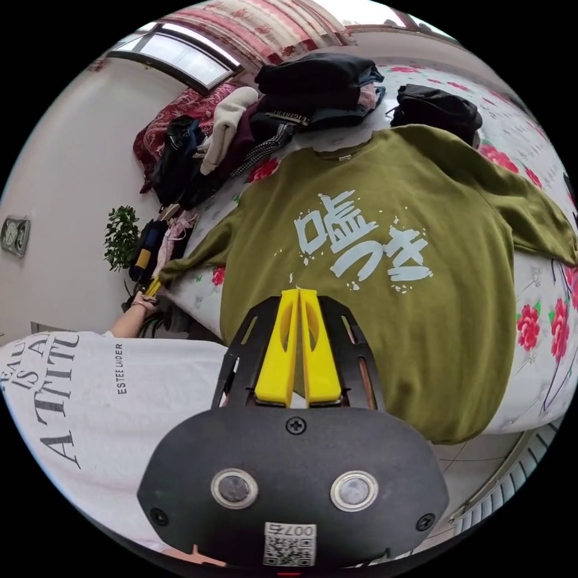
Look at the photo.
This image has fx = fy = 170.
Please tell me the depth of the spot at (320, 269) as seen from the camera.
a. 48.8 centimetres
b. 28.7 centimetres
b.
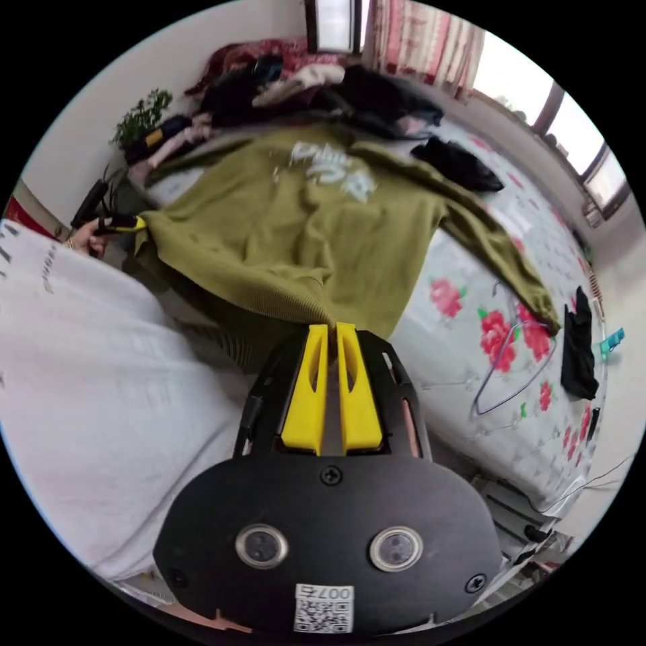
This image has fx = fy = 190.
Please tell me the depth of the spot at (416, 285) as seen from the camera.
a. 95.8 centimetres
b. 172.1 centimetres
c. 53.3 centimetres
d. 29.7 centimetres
d.
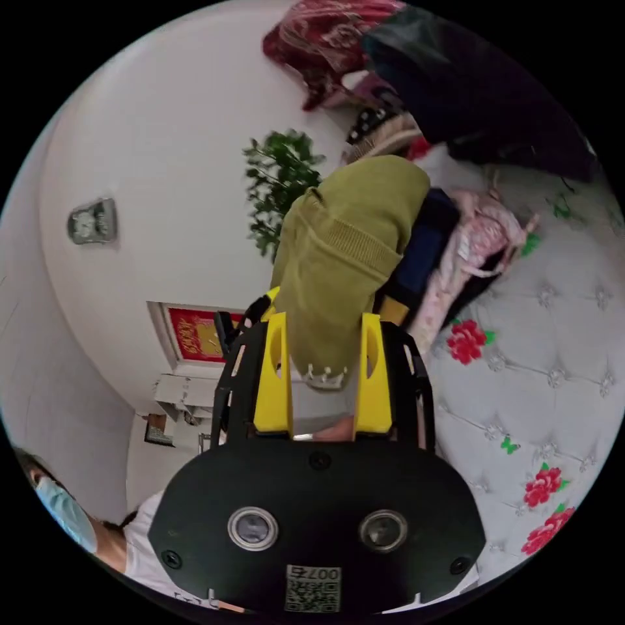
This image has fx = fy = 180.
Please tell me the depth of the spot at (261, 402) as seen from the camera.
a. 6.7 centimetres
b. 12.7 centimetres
a.
